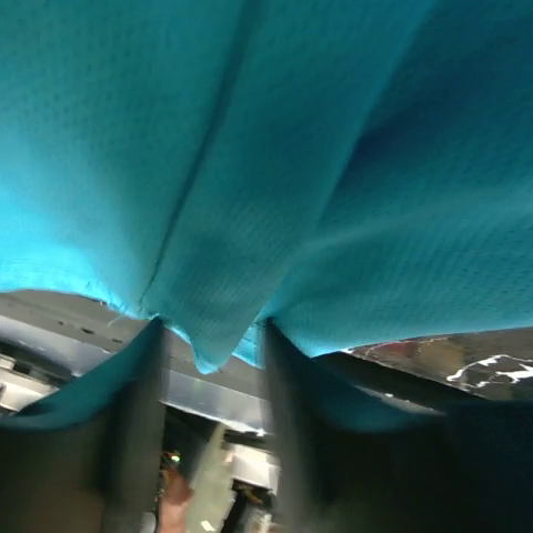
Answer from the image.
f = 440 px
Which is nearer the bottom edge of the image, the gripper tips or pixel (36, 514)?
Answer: pixel (36, 514)
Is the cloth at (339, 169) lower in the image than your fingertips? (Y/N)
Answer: N
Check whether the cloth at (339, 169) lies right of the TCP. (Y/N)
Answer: Y
